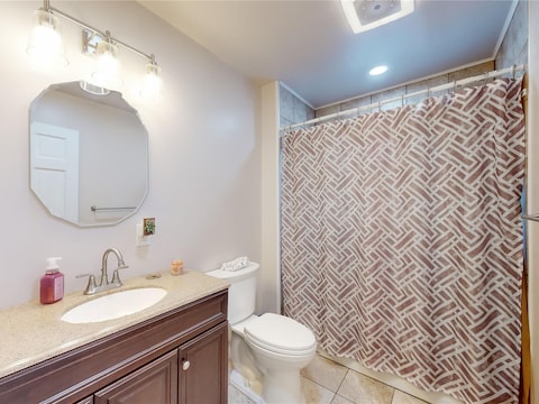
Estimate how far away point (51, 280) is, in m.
0.968
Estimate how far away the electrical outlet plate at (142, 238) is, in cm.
132.3
